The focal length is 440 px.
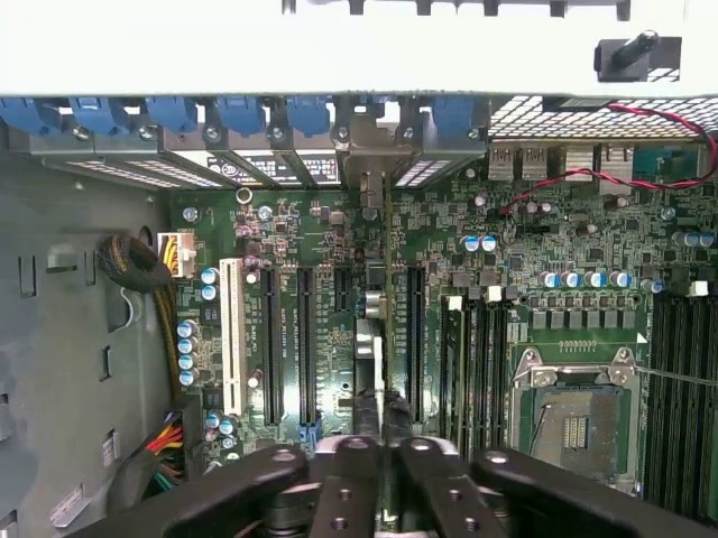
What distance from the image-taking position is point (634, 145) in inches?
8.50

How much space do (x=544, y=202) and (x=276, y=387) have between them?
0.18m

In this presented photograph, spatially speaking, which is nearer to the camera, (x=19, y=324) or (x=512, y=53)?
(x=512, y=53)

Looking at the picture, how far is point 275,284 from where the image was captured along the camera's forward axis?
246 millimetres

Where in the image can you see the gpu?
(370, 359)

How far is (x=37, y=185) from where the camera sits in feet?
0.49

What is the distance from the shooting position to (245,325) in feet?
0.82

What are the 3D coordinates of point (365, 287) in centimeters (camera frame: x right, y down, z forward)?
(0.4, 0.8, 25.0)

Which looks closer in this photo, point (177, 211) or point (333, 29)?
point (333, 29)

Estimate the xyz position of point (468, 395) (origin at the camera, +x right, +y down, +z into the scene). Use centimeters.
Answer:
(6.4, 7.0, 25.5)

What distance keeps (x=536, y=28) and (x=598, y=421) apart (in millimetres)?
238

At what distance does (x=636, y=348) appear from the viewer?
0.26 m

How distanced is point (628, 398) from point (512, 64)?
0.24 m

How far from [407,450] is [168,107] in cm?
11.3

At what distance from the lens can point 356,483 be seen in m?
0.09

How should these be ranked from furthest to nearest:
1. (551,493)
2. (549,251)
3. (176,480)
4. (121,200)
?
(549,251) → (176,480) → (121,200) → (551,493)

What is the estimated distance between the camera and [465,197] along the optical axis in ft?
0.81

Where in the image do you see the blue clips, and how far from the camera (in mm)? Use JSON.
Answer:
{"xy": [242, 111], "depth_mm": 124}

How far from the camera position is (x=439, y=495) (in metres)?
0.08
